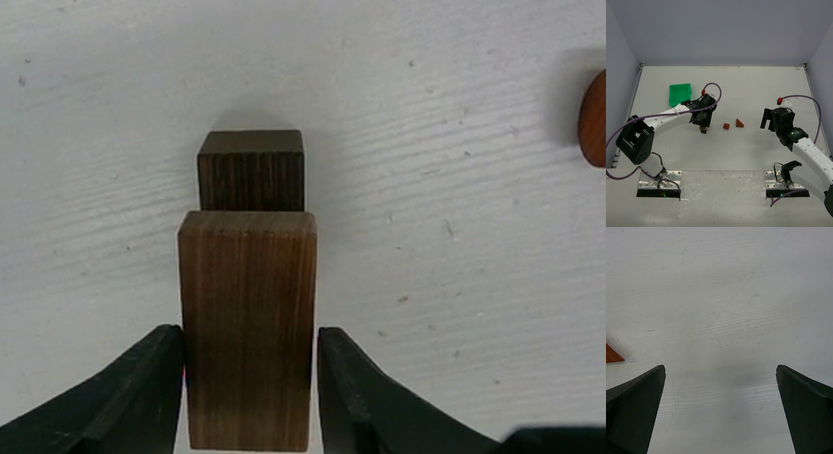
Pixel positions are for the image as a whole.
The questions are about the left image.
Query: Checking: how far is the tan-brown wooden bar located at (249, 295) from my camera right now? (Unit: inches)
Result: 5.4
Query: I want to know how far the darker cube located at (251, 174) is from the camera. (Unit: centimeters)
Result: 17.0
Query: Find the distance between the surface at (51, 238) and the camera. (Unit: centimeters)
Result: 20.6
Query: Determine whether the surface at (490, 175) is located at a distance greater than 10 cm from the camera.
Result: Yes.
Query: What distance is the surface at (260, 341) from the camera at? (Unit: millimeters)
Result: 141
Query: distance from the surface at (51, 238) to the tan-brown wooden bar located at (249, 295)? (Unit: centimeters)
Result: 10.2
